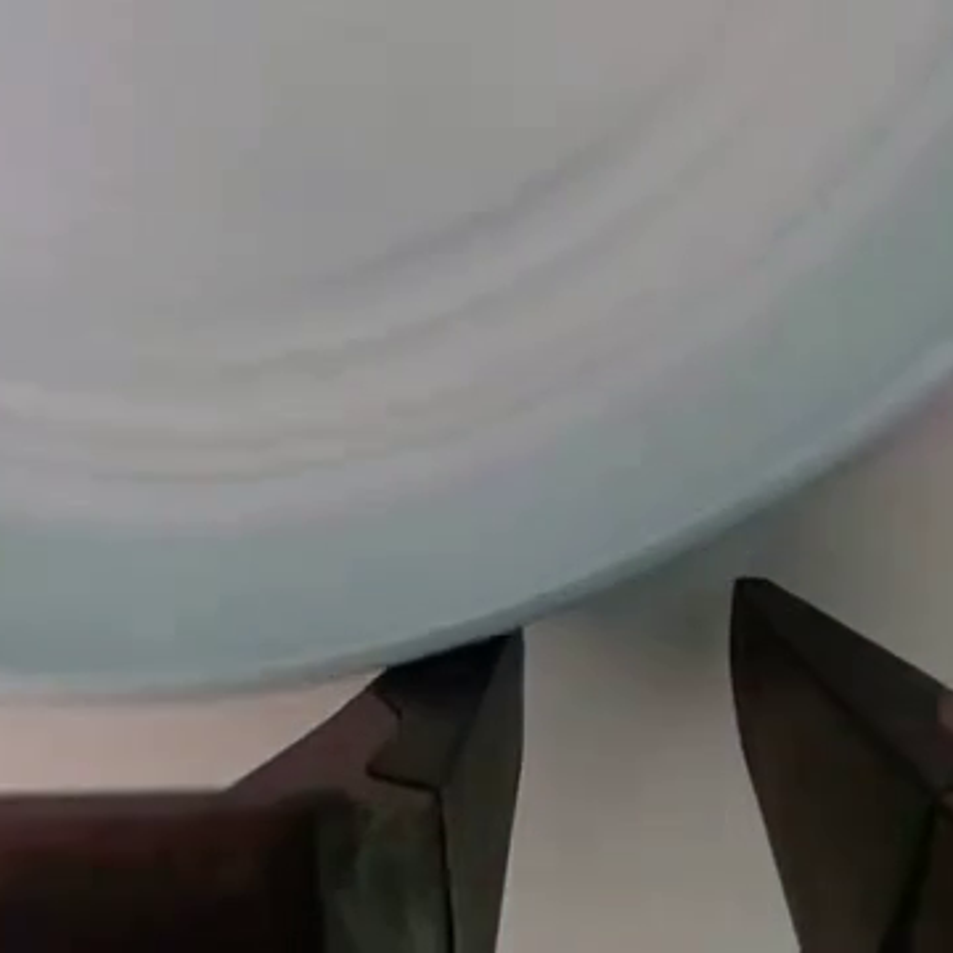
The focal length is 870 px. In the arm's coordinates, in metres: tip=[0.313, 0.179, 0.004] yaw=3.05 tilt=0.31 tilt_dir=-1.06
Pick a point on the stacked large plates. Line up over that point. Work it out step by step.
Stacked large plates: at (501, 615)
Spot straight below the gripper: (649, 597)
Gap right in the image: about -0.014 m
Gap up in the image: about 0.007 m (as if seen from straight overhead; perspective puts the point's pixel below the landing spot)
Image right, in the arm's axes = (cos(yaw), sin(yaw)) = (cos(3.05), sin(3.05)) = (-0.996, 0.091)
Image up, in the arm's axes = (-sin(yaw), cos(yaw)) = (-0.091, -0.996)
Move = gap right * image right + gap up * image up = -0.014 * (-0.996, 0.091) + 0.007 * (-0.091, -0.996) = (0.013, -0.008) m
Target = tip + move = (0.313, 0.179) + (0.013, -0.008) = (0.326, 0.171) m
Distance to move = sqrt(0.013^2 + (-0.008)^2) = 0.015 m
Lined up before the move (within 0.02 m)? 0.015 < 0.02, so yes
